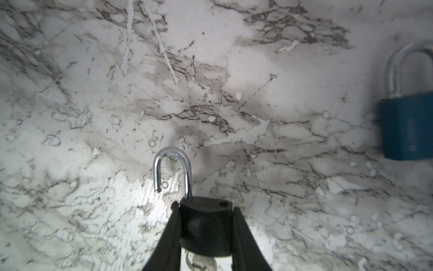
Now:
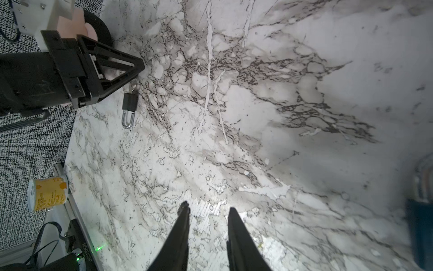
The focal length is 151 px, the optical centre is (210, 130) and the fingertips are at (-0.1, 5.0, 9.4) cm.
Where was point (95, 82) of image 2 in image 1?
out of view
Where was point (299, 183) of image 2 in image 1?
[279, 114]
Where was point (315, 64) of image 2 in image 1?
out of view
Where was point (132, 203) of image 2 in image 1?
[0, 234]
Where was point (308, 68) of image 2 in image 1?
out of view
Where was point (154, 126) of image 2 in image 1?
[20, 77]
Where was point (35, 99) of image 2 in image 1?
out of view
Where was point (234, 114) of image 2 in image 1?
[182, 33]
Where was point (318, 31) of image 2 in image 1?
out of view
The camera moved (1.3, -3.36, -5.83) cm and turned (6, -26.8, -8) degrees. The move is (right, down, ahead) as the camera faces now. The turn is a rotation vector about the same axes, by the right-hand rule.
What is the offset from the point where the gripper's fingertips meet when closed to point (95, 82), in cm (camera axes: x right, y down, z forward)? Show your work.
In image 1: out of view, so can't triangulate
Depth ≈ 18.2 cm
Right of the camera ≈ -13.9 cm
Down from the camera ≈ -5.4 cm
From the fingertips = (right, down, depth) - fingertips = (-13.9, -5.4, 18.2) - (-0.1, 5.0, 9.4) = (-13.8, -10.4, 8.8) cm
Would closing now pinch that exact spot? no
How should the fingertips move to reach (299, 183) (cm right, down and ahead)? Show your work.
In image 1: (279, 114)
Lens distortion: small
With the camera's turn undone = (279, 114) rotated by (-6, 26.8, 8) degrees = (400, 147)
Disparity in x = 400 - 299 = 101 px
Pixels from centre = 400 - 210 = 190 px
Depth = (focal length × move right - pixels from centre × move ahead) / disparity = (151 × 1.3 - 190 × (-5.83)) / 101 = (196.3 - (-1107.7)) / 101 = 1304 / 101 = 12.9 cm
Right of the camera ≈ 7.6 cm
Down from the camera ≈ 4.3 cm
From the fingertips = (right, down, depth) - fingertips = (7.6, 4.3, 12.9) - (-0.1, 5.0, 9.4) = (7.7, -0.7, 3.5) cm
Would closing now pinch that exact spot? no
